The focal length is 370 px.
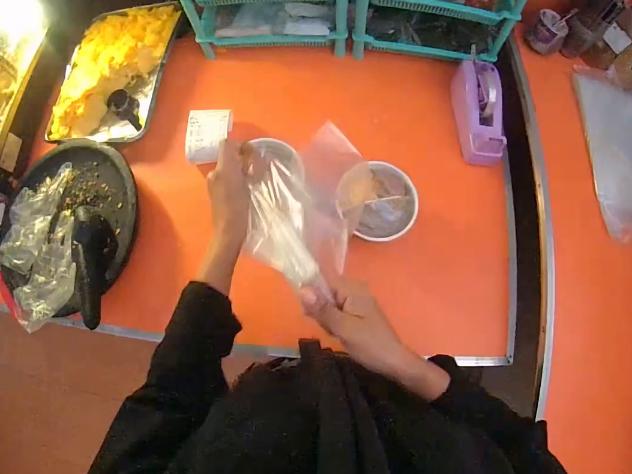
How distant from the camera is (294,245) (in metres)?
0.333

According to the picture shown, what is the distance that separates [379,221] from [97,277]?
459 millimetres

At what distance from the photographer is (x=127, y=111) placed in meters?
0.666

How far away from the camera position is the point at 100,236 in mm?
546

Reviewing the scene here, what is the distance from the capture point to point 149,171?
657mm

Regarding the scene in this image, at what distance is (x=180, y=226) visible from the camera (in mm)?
626

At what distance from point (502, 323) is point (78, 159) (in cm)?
85.9

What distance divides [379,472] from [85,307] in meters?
0.481

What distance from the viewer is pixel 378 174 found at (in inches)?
22.71

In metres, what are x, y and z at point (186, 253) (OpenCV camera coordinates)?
(-0.225, 0.027, 0.616)

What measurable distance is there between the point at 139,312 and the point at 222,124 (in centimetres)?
36.7

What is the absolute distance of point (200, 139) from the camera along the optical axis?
61.7 cm

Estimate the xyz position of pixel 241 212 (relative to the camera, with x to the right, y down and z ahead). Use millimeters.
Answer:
(-78, -27, 385)

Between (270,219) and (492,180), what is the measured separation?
0.471m

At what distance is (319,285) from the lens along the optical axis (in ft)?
1.021

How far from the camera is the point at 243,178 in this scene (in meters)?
0.401

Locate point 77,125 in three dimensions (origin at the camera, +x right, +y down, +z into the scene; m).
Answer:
(-0.498, -0.251, 0.641)
